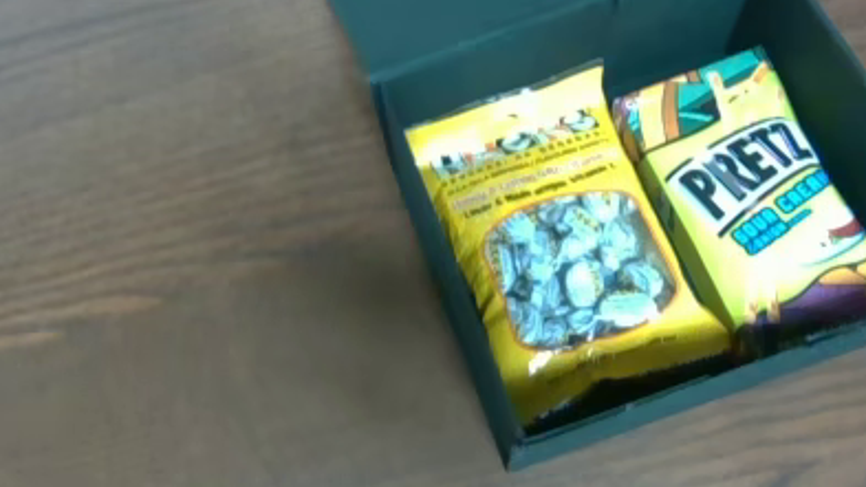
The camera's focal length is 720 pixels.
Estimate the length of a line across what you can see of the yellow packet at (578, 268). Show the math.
Physical size ≈ 15.8 cm
Opposite edges: (508, 93), (623, 377)
Size in pixels = √((623 − 508)² + (377 − 93)²) = 306 px
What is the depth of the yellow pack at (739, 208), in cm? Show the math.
Physical size ≈ 7.3 cm
Opposite edges: (674, 243), (821, 167)
Size in pixels = √((821 − 674)² + (243 − 167)²) = 165 px
Distance = focal length × physical size ÷ size in pixels = 720 × 7.3 ÷ 165 = 31.9 cm
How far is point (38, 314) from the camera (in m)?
0.415
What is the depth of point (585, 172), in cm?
35.7
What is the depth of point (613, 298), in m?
0.335
